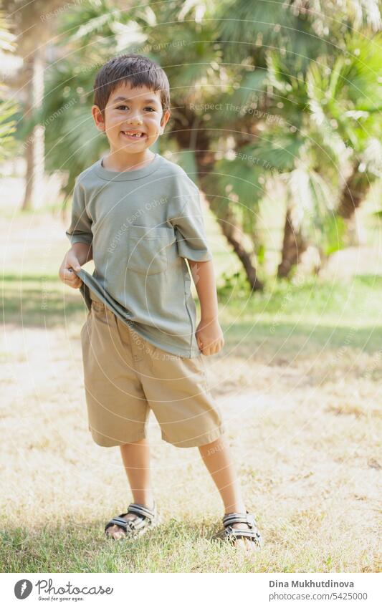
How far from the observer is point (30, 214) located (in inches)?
590

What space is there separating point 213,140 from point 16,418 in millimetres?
3738

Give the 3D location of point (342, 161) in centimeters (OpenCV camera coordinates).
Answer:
(122, -115, 573)

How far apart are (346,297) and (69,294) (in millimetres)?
2911

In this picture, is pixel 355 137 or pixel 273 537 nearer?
pixel 273 537

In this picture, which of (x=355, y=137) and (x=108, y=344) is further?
(x=355, y=137)

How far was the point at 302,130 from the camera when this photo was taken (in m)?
5.57

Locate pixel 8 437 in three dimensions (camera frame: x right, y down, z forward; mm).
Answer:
(-840, 618, 3266)

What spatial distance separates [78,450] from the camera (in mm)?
3117

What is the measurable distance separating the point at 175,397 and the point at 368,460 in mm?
1090

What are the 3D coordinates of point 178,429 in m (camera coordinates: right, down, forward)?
(-0.04, 0.39, 2.17)

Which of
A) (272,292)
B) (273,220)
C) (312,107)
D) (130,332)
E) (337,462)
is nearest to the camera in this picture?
(130,332)

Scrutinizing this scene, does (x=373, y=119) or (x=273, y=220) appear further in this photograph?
(x=273, y=220)

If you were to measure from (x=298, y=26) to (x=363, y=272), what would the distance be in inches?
119

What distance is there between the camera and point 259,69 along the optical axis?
5727 mm

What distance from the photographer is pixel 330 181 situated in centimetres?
609

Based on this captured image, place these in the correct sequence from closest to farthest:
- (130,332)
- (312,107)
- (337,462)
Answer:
(130,332), (337,462), (312,107)

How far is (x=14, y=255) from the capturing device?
10930 millimetres

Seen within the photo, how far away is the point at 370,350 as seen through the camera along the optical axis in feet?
15.0

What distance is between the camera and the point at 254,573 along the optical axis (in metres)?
2.00

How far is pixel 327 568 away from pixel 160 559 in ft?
1.60

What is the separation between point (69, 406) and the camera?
373 centimetres

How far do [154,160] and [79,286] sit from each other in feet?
1.49
